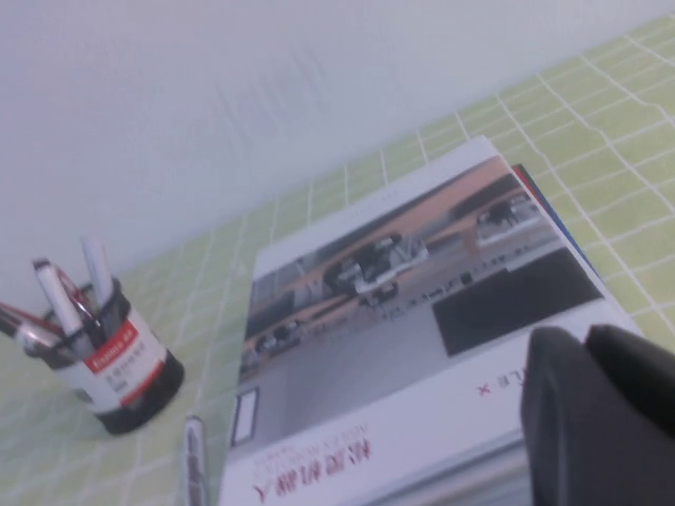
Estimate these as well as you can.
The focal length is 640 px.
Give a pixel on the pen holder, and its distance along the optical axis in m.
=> (111, 364), 0.514 metres
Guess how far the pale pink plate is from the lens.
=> Not in this picture
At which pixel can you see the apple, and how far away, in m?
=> Not in this picture
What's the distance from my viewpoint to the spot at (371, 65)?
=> About 0.745 metres
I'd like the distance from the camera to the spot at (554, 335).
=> About 0.110 metres
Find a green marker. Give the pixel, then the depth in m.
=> Not in view
